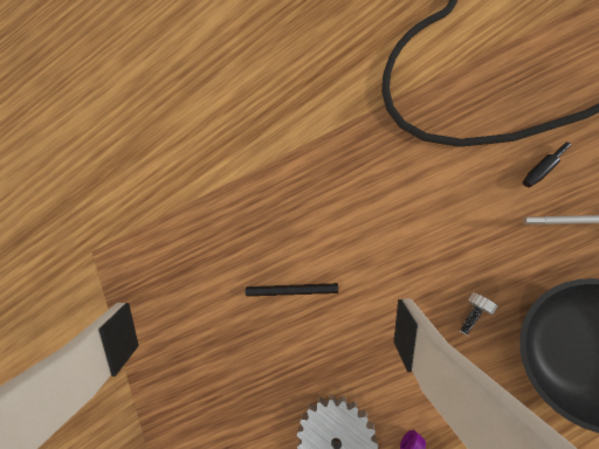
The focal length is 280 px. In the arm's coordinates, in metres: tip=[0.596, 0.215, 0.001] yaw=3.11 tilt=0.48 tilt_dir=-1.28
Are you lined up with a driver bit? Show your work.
Driver bit: at (291, 289)
Where the gripper would land: (299, 297)
Gap right in the picture ≈ -0.004 m
Gap up in the picture ≈ 0.006 m
Picture right, in the arm's axes = (cos(yaw), sin(yaw)) = (cos(3.11), sin(3.11)) = (-1.000, 0.032)
Picture up, in the arm's axes = (-sin(yaw), cos(yaw)) = (-0.032, -1.000)
Move = gap right · picture right + gap up · picture up = -0.004 · (-1.000, 0.032) + 0.006 · (-0.032, -1.000) = (0.004, -0.006) m
Goal = tip + move = (0.596, 0.215) + (0.004, -0.006) = (0.600, 0.209) m
Distance to move = √(0.004² + (-0.006)²) = 0.007 m
Lined up (within 0.02 m)? 0.007 < 0.02, so yes
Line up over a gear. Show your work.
Gear: at (336, 425)
Where the gripper would land: (299, 297)
Gap right in the picture ≈ 0.022 m
Gap up in the picture ≈ -0.075 m
Picture right, in the arm's axes = (cos(yaw), sin(yaw)) = (cos(3.11), sin(3.11)) = (-1.000, 0.032)
Picture up, in the arm's axes = (-sin(yaw), cos(yaw)) = (-0.032, -1.000)
Move = gap right · picture right + gap up · picture up = 0.022 · (-1.000, 0.032) + (-0.075) · (-0.032, -1.000) = (-0.020, 0.076) m
Goal = tip + move = (0.596, 0.215) + (-0.020, 0.076) = (0.576, 0.291) m
Distance to move = √((-0.020)² + 0.076²) = 0.079 m
Already lined up (within 0.02 m)? 0.079 ≥ 0.02, so no
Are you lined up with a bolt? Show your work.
Bolt: at (476, 311)
Where the gripper would land: (299, 297)
Gap right in the picture ≈ 0.108 m
Gap up in the picture ≈ -0.007 m
Picture right, in the arm's axes = (cos(yaw), sin(yaw)) = (cos(3.11), sin(3.11)) = (-1.000, 0.032)
Picture up, in the arm's axes = (-sin(yaw), cos(yaw)) = (-0.032, -1.000)
Move = gap right · picture right + gap up · picture up = 0.108 · (-1.000, 0.032) + (-0.007) · (-0.032, -1.000) = (-0.108, 0.010) m
Goal = tip + move = (0.596, 0.215) + (-0.108, 0.010) = (0.488, 0.225) m
Distance to move = √((-0.108)² + 0.010²) = 0.108 m
Lined up (within 0.02 m)? 0.108 ≥ 0.02, so no
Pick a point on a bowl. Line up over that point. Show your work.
Bowl: at (565, 350)
Where the gripper would land: (299, 297)
Gap right in the picture ≈ 0.156 m
Gap up in the picture ≈ -0.029 m
Picture right, in the arm's axes = (cos(yaw), sin(yaw)) = (cos(3.11), sin(3.11)) = (-1.000, 0.032)
Picture up, in the arm's axes = (-sin(yaw), cos(yaw)) = (-0.032, -1.000)
Move = gap right · picture right + gap up · picture up = 0.156 · (-1.000, 0.032) + (-0.029) · (-0.032, -1.000) = (-0.155, 0.034) m
Goal = tip + move = (0.596, 0.215) + (-0.155, 0.034) = (0.441, 0.249) m
Distance to move = √((-0.155)² + 0.034²) = 0.159 m
Already lined up (within 0.02 m)? 0.159 ≥ 0.02, so no
